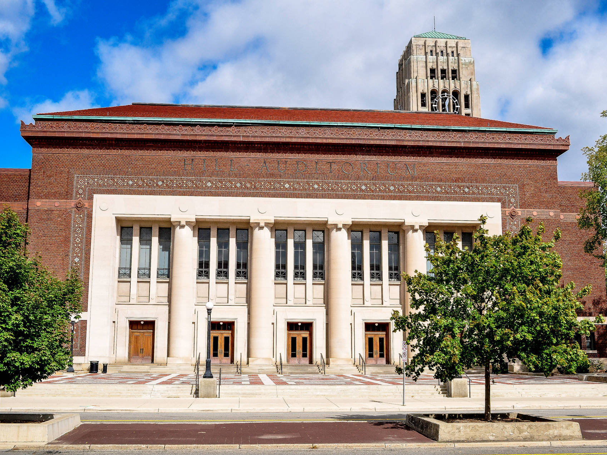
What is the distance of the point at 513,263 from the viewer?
15128mm

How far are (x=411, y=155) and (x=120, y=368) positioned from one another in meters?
23.9

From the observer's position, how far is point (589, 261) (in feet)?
133

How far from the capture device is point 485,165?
40.4 metres

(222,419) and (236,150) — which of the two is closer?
(222,419)

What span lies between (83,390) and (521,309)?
18.5m

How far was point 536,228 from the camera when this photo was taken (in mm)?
39600

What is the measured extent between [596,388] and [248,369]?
768 inches

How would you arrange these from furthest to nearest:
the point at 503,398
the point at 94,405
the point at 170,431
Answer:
the point at 503,398
the point at 94,405
the point at 170,431

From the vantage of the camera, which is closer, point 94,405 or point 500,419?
point 500,419

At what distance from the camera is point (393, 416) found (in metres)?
18.7

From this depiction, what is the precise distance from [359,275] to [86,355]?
60.9 ft

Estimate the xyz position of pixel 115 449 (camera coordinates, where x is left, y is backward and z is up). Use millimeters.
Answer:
(4217, -12764, -4981)

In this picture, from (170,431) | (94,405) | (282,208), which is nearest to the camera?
(170,431)

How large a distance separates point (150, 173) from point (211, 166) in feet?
13.3

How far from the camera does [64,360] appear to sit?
15.3 meters

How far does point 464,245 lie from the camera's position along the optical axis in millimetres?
39554

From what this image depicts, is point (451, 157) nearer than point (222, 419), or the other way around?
point (222, 419)

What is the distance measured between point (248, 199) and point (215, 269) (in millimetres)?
5261

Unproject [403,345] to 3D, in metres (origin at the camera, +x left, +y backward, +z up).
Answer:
(-3.86, -22.17, -4.55)

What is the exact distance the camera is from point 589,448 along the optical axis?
44.0ft

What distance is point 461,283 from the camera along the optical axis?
16009mm

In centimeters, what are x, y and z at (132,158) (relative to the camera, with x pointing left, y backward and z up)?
(1155, -3848, 468)
